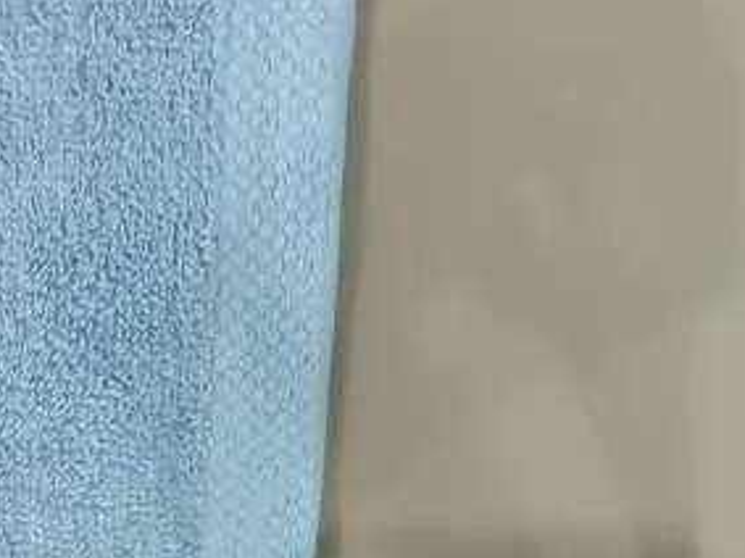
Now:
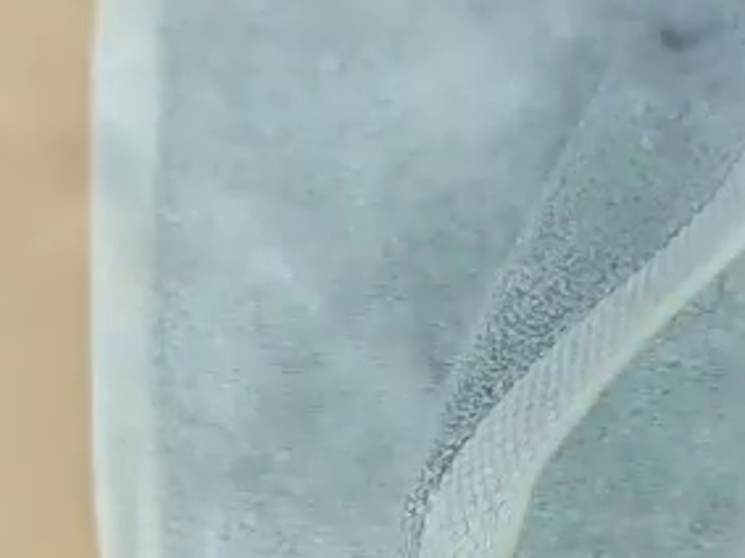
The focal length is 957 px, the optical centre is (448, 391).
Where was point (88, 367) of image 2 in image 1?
out of view
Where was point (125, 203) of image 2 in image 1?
out of view
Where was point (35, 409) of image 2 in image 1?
out of view
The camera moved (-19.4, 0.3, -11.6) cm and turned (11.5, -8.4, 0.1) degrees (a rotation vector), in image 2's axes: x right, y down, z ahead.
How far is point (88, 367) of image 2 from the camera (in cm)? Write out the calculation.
Match in image 1: out of view, so can't triangulate
Estimated depth ≈ 26.0 cm
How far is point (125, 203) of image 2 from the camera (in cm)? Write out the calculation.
Match in image 1: out of view, so can't triangulate
Estimated depth ≈ 25.5 cm
